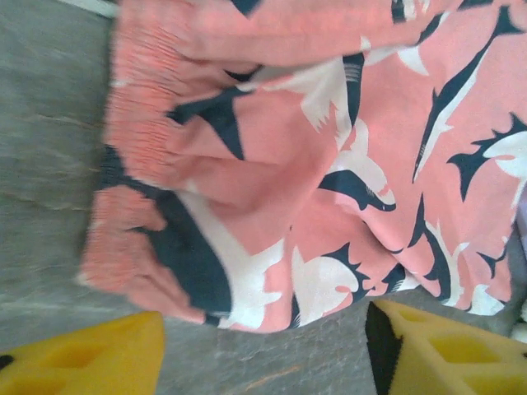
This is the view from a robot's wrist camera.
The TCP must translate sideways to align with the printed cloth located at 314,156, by 2.6 cm to the right.
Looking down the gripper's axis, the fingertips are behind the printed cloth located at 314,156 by 9.5 cm.
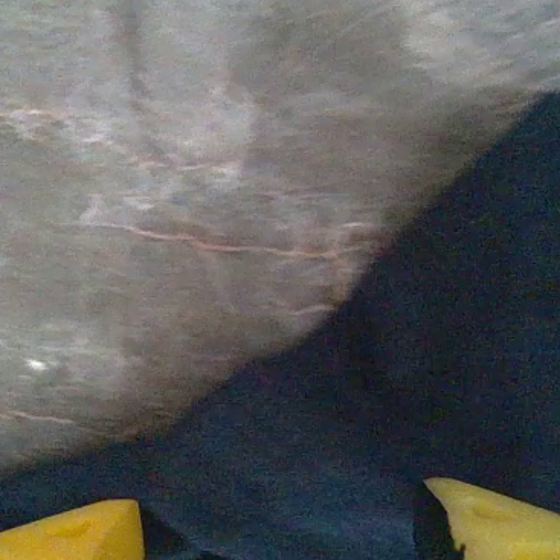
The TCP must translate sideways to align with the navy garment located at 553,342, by 4.8 cm to the right.
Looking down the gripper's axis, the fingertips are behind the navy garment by 2.1 cm.
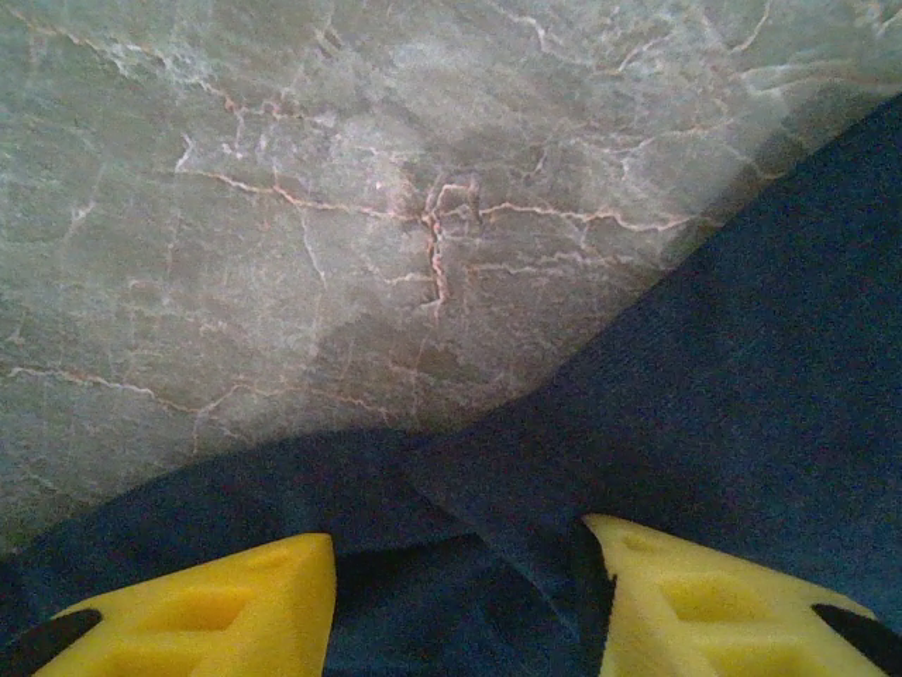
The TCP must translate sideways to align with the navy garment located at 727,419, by 4.4 cm to the right.
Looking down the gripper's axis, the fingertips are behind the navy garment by 0.6 cm.
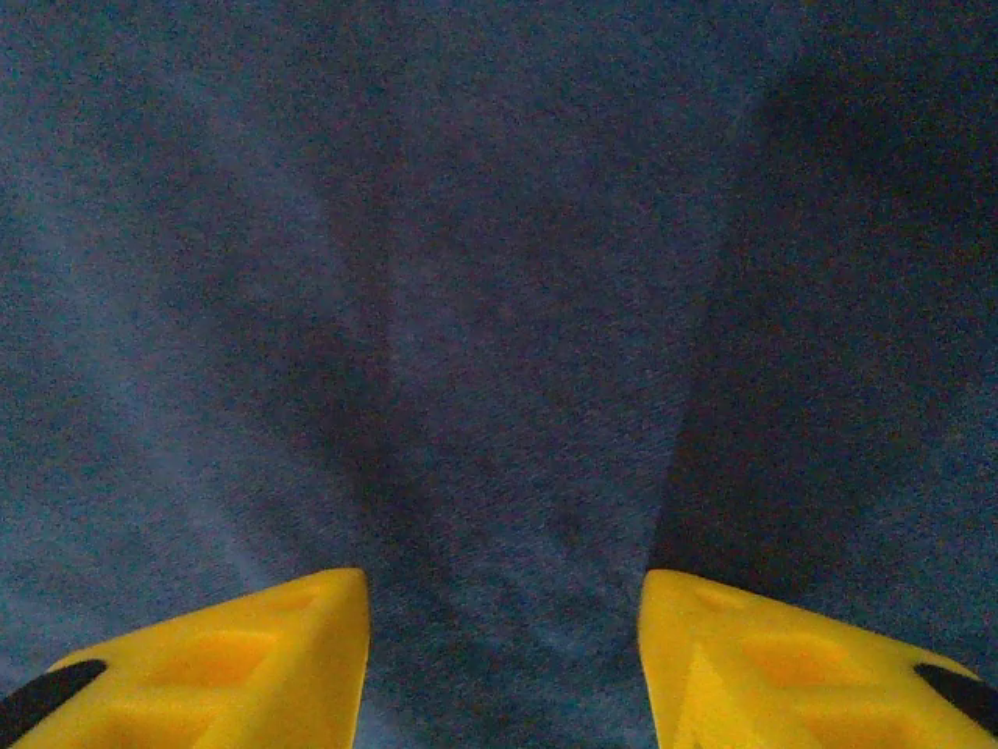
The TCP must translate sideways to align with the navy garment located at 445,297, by 0.9 cm to the left.
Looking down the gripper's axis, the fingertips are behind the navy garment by 1.5 cm.
